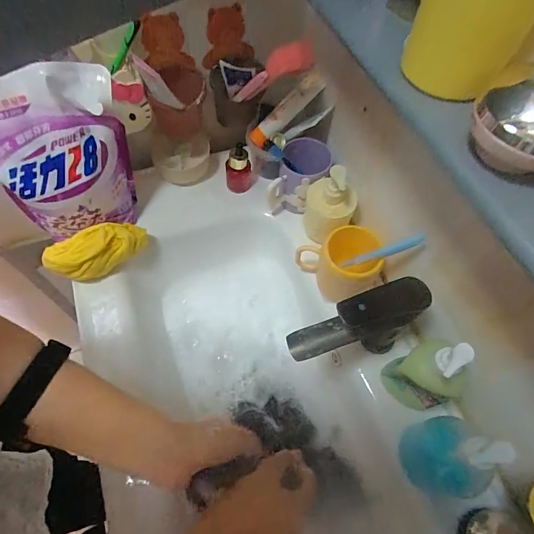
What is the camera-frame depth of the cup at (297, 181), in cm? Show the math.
Edge pixels: (305, 137), (274, 214)
True size across the line of sight ≈ 14.4 cm
Size in pixels = sqrt((305 - 274)^2 + (214 - 137)^2) = 83 px
Focal length ≈ 370 px
Distance = focal length * true size / size in pixels = 370 * 14.4 / 83 = 64.2 cm
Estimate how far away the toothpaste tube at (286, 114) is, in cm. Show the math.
Edge pixels: (252, 143), (320, 75)
True size across the line of sight ≈ 16.6 cm
Size in pixels = sqrt((320 - 252)^2 + (143 - 75)^2) = 96 px
Distance = focal length * true size / size in pixels = 370 * 16.6 / 96 = 64.0 cm
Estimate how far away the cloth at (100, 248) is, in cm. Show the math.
Edge pixels: (53, 272), (145, 229)
True size across the line of sight ≈ 15.6 cm
Size in pixels = sqrt((145 - 53)^2 + (272 - 229)^2) = 102 px
Distance = focal length * true size / size in pixels = 370 * 15.6 / 102 = 56.6 cm
